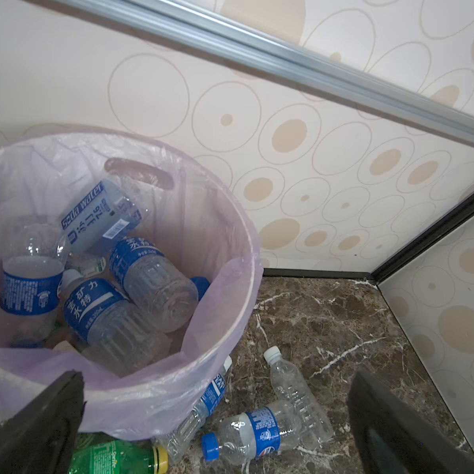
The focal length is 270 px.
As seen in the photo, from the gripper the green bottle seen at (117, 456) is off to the left.
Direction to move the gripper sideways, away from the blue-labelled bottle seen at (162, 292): right.
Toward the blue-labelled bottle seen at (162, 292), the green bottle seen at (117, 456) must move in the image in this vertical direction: up.
